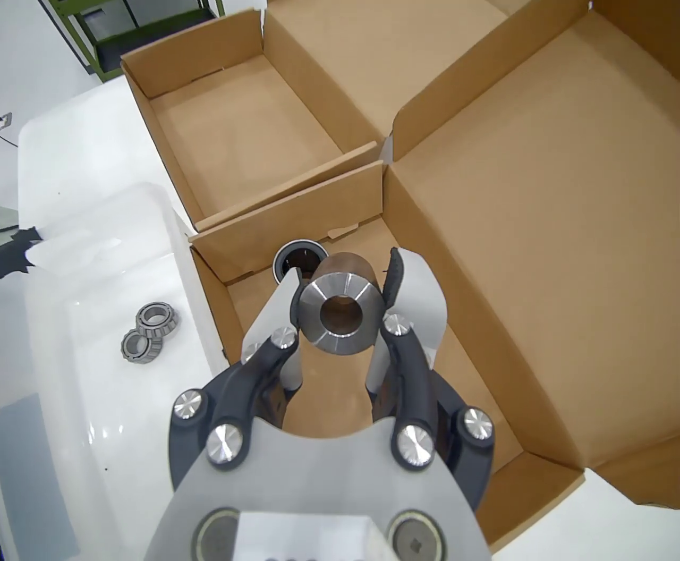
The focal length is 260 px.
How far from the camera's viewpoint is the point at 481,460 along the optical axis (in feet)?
0.192

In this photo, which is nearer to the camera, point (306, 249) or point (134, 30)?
point (306, 249)

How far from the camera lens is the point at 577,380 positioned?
0.165 m

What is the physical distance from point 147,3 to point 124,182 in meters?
1.507

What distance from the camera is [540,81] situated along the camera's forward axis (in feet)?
0.573

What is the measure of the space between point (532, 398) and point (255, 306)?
0.852 feet

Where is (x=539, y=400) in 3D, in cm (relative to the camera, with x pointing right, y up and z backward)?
(15.4, -9.7, -17.7)

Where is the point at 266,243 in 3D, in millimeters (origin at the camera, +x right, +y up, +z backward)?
(-68, 27, -260)

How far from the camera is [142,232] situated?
0.987 feet

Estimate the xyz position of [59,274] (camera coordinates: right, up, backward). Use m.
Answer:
(-0.317, -0.005, -0.275)

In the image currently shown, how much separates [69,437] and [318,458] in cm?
34.3

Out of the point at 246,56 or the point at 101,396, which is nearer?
the point at 101,396

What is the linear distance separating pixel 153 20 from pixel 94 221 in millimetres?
1555

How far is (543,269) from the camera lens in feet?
0.583

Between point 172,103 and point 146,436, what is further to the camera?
point 172,103

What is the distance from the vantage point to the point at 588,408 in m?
0.160

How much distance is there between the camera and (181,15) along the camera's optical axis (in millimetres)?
1159

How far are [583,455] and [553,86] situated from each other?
26.8cm

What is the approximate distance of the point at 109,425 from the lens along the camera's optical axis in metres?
0.238

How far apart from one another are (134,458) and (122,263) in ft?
0.678

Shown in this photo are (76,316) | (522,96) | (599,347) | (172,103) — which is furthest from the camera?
(172,103)

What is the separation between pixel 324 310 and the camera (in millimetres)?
114

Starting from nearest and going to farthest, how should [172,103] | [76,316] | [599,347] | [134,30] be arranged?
[599,347] → [76,316] → [172,103] → [134,30]
